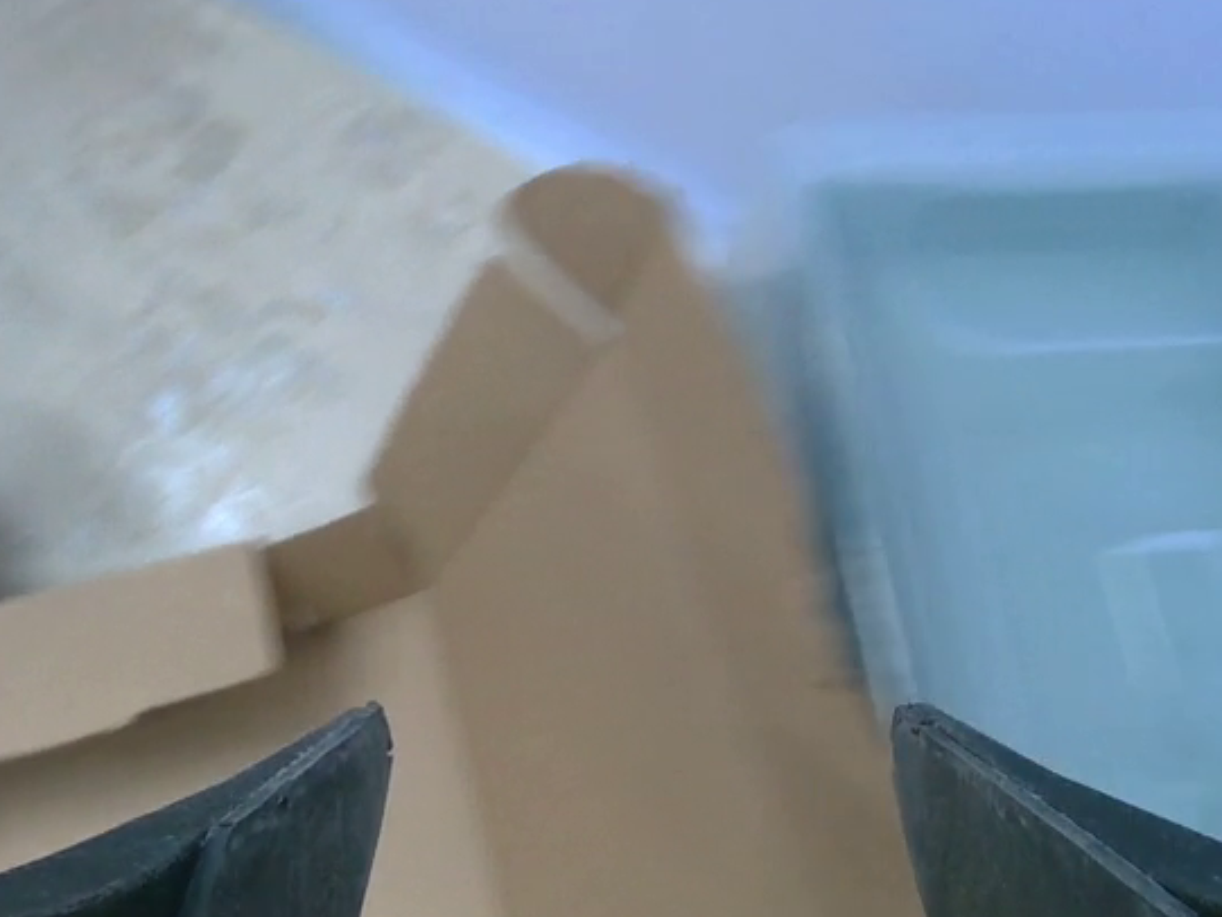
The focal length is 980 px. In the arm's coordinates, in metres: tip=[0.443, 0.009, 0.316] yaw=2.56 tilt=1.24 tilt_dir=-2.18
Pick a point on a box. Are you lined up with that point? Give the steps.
Box: pixel (647, 893)
Spot straight below the gripper: (603, 841)
Offset right in the image ≈ 0.014 m
Offset up in the image ≈ -0.017 m
Image right, in the arm's axes = (cos(yaw), sin(yaw)) = (cos(2.56), sin(2.56)) = (-0.836, 0.549)
Image up, in the arm's axes = (-sin(yaw), cos(yaw)) = (-0.549, -0.836)
Move = offset right × image right + offset up × image up = 0.014 × (-0.836, 0.549) + (-0.017) × (-0.549, -0.836) = (-0.002, 0.022) m
New position = tip + move = (0.443, 0.009) + (-0.002, 0.022) = (0.441, 0.031) m
Distance to move = √((-0.002)² + 0.022²) = 0.022 m
Lined up (within 0.02 m)? 0.022 ≥ 0.02, so no
